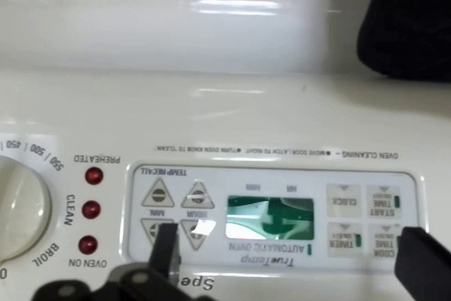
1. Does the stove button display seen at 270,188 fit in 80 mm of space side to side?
Yes
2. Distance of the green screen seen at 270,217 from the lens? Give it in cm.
20.6 cm
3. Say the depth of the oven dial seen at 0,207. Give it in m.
0.192 m
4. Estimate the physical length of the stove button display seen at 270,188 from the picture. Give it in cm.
15.0 cm
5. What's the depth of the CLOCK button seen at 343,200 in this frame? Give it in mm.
207 mm
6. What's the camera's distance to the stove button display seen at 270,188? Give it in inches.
8.2 in
